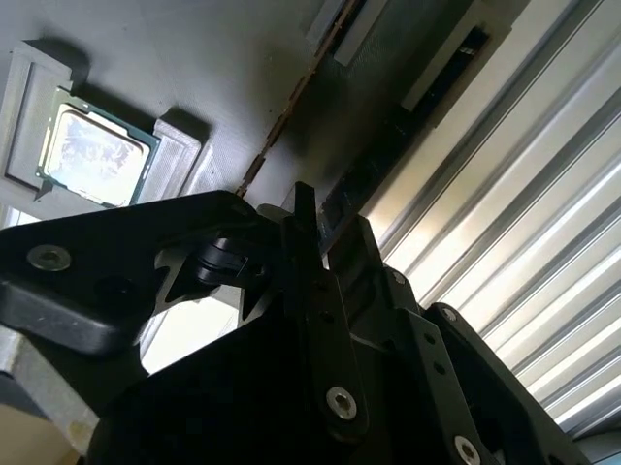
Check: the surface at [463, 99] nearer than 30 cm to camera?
Yes
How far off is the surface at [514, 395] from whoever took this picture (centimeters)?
8.6 cm from the camera.
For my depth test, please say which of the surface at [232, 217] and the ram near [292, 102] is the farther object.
the ram near [292, 102]
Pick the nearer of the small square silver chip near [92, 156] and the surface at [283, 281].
Looks like the surface at [283, 281].
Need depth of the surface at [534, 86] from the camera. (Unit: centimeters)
It's roughly 14.9 cm from the lens.
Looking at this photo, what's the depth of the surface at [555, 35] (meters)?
Somewhere near 0.140 m.
